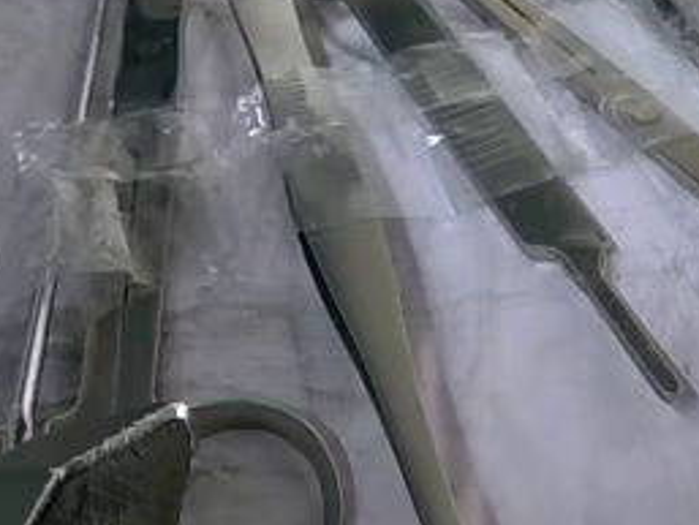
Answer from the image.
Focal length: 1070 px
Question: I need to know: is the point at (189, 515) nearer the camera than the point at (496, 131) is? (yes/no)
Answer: yes

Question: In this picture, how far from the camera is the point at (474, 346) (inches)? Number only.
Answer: 4.4

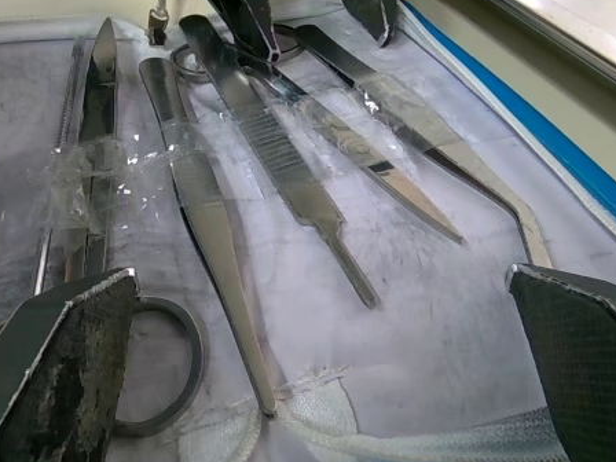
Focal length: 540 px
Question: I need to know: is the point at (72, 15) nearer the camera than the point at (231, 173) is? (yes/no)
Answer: no

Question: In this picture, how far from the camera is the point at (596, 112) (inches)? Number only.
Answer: 5.9

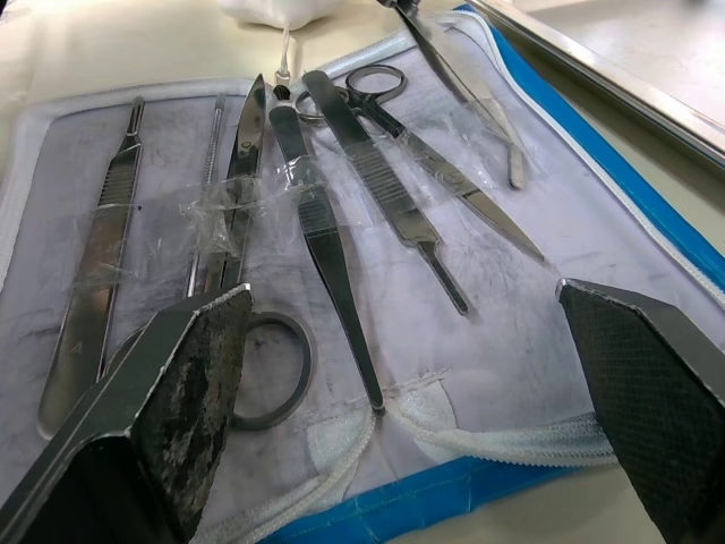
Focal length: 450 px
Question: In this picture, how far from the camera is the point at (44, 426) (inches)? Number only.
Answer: 3.4

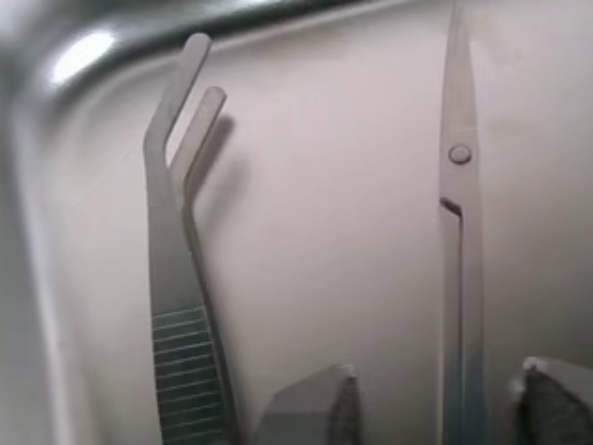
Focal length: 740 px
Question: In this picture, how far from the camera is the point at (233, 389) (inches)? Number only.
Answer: 4.1

